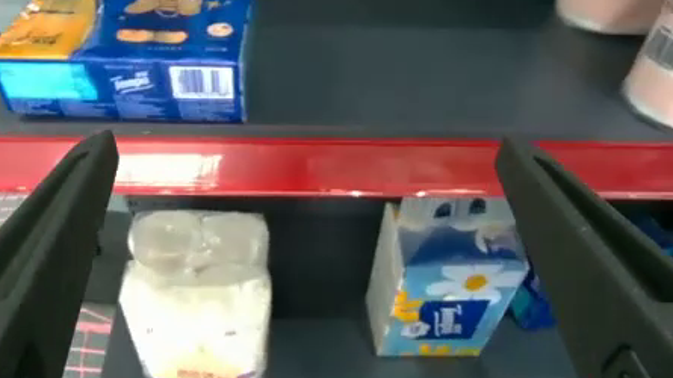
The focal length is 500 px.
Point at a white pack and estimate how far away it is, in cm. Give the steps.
Pixel: (194, 294)
Edges: (120, 295), (271, 300)
Span in the image = √((271 − 120)² + (300 − 295)²) = 151 px
Real span ≈ 16.8 cm
Depth = focal length × real span ÷ span in the image = 500 × 16.8 ÷ 151 = 55.6 cm
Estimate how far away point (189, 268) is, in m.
0.568
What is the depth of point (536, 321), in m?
0.698
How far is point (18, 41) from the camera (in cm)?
32.0
